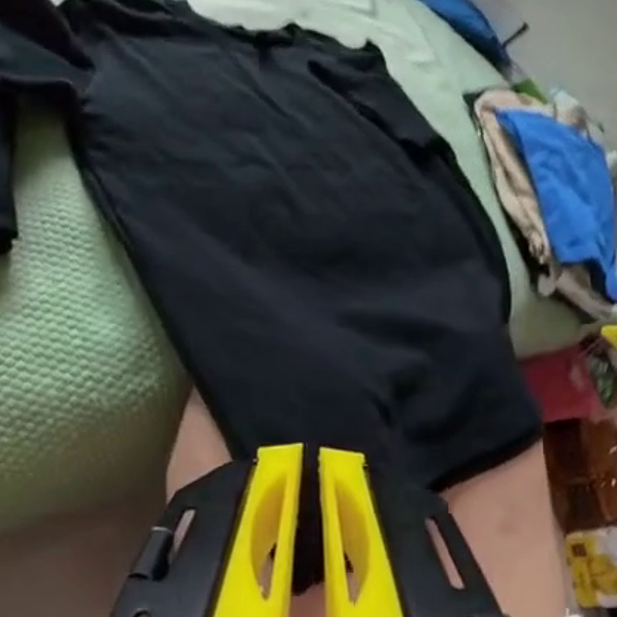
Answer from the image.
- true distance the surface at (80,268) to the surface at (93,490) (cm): 17.8
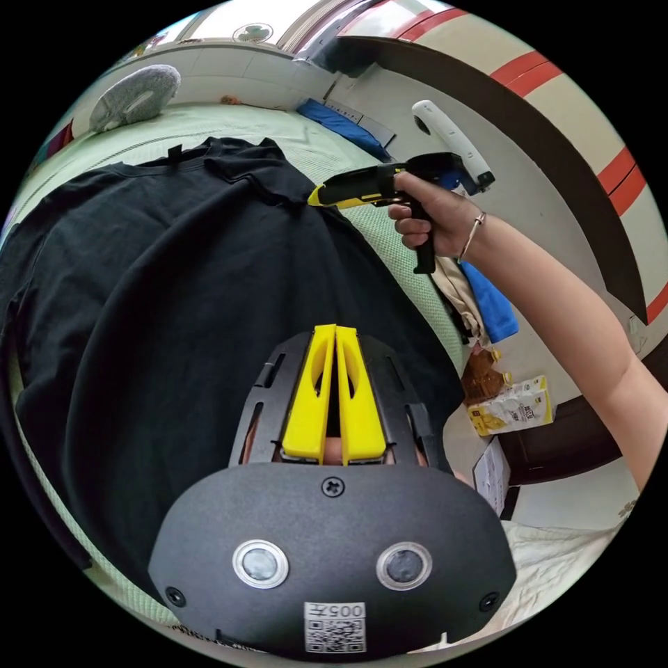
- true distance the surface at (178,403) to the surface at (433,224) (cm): 29.6
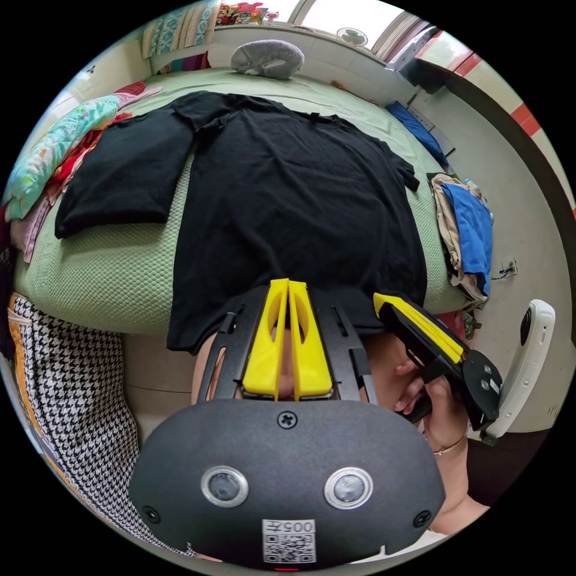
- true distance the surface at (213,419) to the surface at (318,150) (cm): 48.8
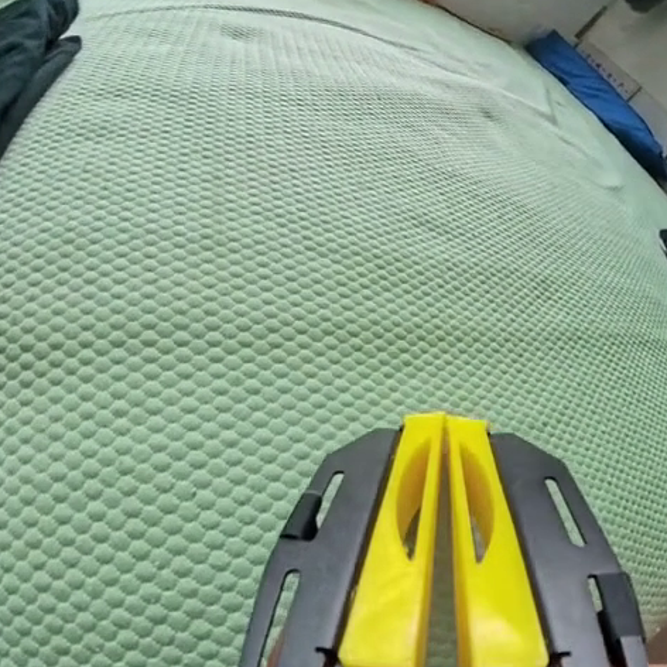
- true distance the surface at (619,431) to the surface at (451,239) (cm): 19.0
